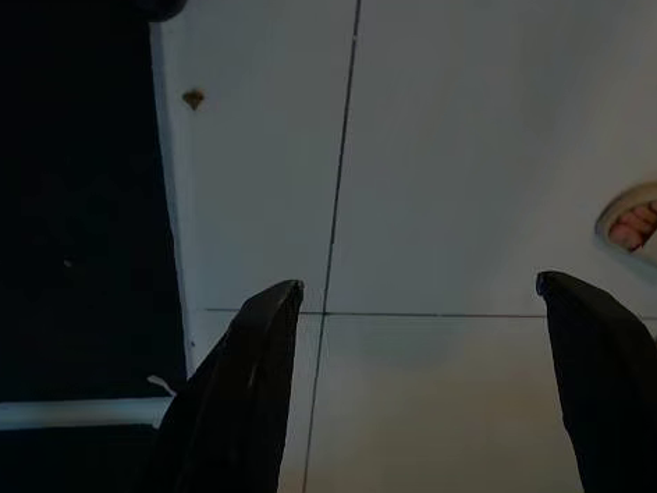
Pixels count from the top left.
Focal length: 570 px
Of pixel (350, 67) and pixel (510, 470), the one farther from the camera is pixel (510, 470).
The z-distance from the camera to pixel (302, 192) is 0.65 m.
Relative to the camera, pixel (363, 78) sits at a depth of 0.57 m.
